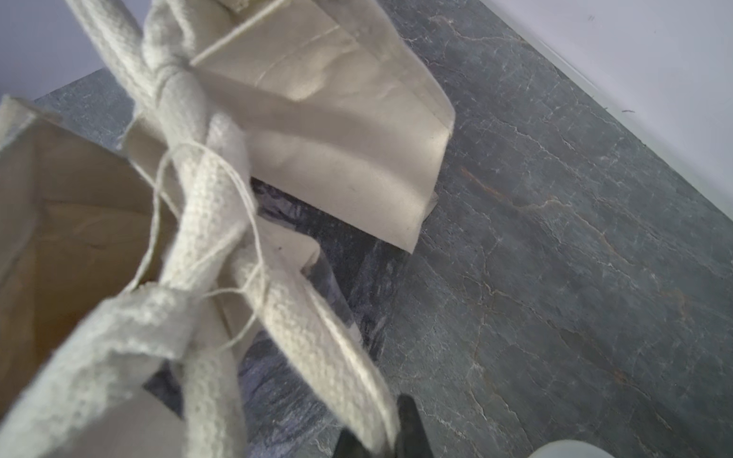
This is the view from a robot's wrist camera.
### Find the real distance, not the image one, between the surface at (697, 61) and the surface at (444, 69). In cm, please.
Close to 25.9 cm.

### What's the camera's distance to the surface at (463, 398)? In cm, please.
The depth is 27.4 cm.

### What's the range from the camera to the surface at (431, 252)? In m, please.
The depth is 0.327 m.

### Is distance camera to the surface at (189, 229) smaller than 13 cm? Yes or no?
yes

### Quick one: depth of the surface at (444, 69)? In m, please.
0.420 m from the camera.

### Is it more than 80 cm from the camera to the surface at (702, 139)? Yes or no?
no

